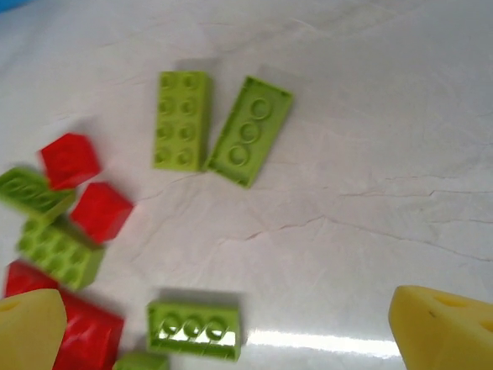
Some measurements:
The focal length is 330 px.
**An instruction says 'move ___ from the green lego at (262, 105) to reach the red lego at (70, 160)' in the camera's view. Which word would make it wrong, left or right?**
right

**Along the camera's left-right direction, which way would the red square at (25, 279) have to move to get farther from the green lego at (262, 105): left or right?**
left

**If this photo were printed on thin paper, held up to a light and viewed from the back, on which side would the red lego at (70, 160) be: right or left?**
right

